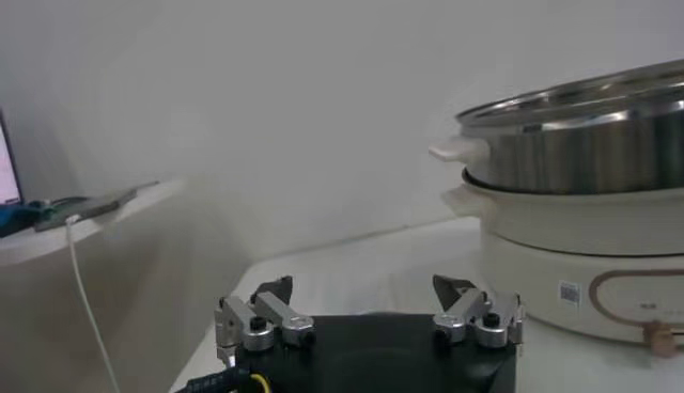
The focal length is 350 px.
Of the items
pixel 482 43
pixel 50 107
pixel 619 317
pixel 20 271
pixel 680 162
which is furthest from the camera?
pixel 20 271

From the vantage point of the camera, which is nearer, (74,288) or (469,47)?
(469,47)

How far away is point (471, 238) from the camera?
1.969 ft

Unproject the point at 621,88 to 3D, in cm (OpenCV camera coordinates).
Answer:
(36.8, -15.1, 46.1)

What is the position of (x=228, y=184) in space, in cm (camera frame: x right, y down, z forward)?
(-23.3, -3.7, 72.0)

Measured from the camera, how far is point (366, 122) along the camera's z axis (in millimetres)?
680

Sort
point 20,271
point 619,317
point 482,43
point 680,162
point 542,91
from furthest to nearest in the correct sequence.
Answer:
point 20,271 > point 482,43 > point 542,91 > point 619,317 > point 680,162

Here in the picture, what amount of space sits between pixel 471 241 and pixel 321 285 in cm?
26.0

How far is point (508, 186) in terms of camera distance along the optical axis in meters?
0.33

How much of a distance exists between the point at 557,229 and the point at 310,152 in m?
0.48

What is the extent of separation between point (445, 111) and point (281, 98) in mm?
313

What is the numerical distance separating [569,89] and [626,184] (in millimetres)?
292

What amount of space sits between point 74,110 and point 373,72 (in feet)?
1.95

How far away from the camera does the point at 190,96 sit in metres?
0.68

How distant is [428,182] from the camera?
70.4cm

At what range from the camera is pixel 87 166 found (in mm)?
722

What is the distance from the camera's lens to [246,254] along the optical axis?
29.84 inches

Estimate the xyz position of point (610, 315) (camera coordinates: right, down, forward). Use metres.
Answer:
(0.222, 0.094, 0.289)

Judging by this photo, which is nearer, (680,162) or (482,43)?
(680,162)

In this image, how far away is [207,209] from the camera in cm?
73.5

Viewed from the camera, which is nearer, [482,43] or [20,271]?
[482,43]

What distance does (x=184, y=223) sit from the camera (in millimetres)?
744

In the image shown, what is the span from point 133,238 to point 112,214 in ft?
1.37
